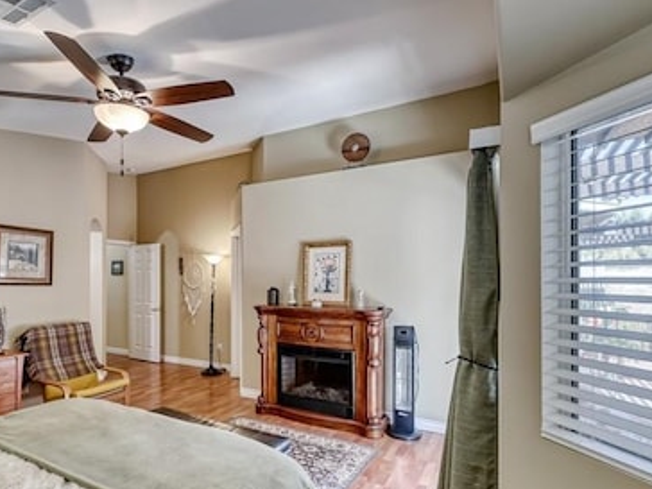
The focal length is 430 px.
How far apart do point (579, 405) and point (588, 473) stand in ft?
0.72

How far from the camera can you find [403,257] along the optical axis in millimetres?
4045

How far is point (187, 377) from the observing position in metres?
5.41

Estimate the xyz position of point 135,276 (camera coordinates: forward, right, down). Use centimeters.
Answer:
(644, -311, 53)

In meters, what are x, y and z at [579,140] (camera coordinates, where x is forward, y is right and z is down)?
(1.72, 0.88, -0.36)

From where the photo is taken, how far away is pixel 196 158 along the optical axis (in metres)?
5.83

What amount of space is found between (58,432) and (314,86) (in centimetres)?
310

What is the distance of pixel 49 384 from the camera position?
130 inches

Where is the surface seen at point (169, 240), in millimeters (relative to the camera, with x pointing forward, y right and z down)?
(6273, -2452, -36)

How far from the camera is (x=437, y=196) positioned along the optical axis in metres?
3.95

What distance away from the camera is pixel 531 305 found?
1.79 metres

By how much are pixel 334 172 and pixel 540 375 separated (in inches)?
121

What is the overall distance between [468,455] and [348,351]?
1.82m

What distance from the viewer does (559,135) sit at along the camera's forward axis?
1737 millimetres

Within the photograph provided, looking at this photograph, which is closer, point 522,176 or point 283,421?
point 522,176

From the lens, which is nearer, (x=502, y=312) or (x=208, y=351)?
(x=502, y=312)

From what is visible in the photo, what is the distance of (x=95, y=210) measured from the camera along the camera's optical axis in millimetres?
4687

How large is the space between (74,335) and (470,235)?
3.80 m

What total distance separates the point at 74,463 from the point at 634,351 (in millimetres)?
2014

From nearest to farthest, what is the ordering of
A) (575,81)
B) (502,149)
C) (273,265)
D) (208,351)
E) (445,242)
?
1. (575,81)
2. (502,149)
3. (445,242)
4. (273,265)
5. (208,351)

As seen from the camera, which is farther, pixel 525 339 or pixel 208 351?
pixel 208 351

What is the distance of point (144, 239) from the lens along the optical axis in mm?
6527

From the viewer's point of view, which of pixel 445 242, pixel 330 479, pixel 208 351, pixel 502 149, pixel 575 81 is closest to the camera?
pixel 575 81
